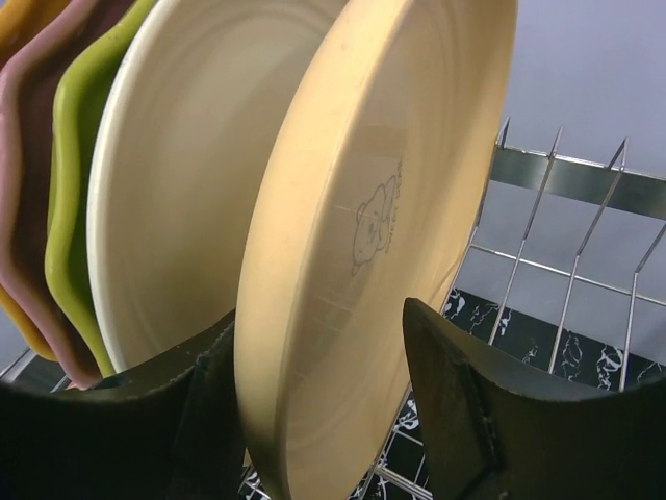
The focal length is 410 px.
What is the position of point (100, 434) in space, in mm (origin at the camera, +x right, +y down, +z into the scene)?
(-30, 22, 50)

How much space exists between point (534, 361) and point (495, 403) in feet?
1.734

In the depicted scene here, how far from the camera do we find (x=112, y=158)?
9.1 cm

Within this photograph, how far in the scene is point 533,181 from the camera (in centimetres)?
25.1

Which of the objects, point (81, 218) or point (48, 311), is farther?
point (48, 311)

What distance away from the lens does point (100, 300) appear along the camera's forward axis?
0.097m

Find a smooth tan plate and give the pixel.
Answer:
[354, 261]

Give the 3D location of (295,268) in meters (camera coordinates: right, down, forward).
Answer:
(-0.008, 0.003, 0.076)

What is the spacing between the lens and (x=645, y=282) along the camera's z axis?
421mm

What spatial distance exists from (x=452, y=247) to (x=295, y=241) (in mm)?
170

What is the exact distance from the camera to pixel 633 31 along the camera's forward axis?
26.7 cm

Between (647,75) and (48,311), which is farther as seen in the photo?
(647,75)

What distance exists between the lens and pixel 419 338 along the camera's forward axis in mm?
122

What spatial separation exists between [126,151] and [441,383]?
3.62 inches

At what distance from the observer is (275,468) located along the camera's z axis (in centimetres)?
9.3

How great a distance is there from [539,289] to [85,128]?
529mm

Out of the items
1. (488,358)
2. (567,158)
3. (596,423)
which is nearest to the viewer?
(596,423)

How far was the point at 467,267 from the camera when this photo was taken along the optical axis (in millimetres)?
557
